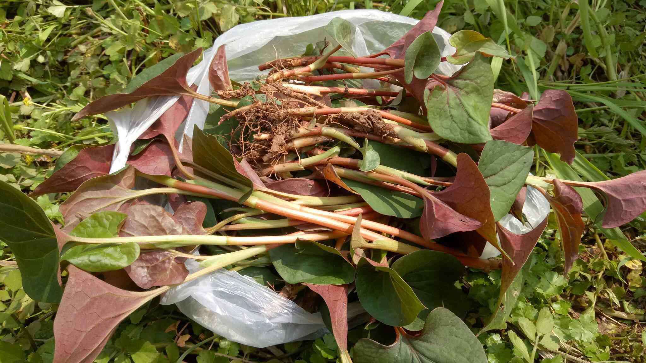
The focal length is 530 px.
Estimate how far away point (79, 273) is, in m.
0.279
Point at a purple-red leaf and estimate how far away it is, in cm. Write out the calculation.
Pixel: (146, 89)
Opposite edges: (72, 120), (201, 53)
Size in the image = sqrt((201 - 72)^2 + (120 - 53)^2) = 145 px
Actual size ≈ 9.6 cm
Depth = focal length * actual size / size in the image = 530 * 9.6 / 145 = 35.1 cm
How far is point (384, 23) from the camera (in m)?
0.430
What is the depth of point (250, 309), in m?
0.340
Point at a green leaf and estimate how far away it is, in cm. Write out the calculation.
Pixel: (462, 104)
Opposite edges: (448, 139), (481, 54)
Size in the image = sqrt((481 - 448)^2 + (139 - 54)^2) = 91 px
Actual size ≈ 5.7 cm
Depth = focal length * actual size / size in the image = 530 * 5.7 / 91 = 33.2 cm
